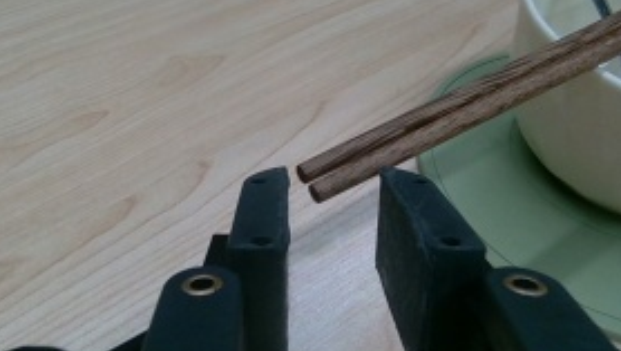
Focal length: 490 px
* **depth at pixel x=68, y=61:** 0.25 meters.
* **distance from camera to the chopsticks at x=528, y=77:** 0.11 meters.
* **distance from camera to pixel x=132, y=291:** 0.17 meters.
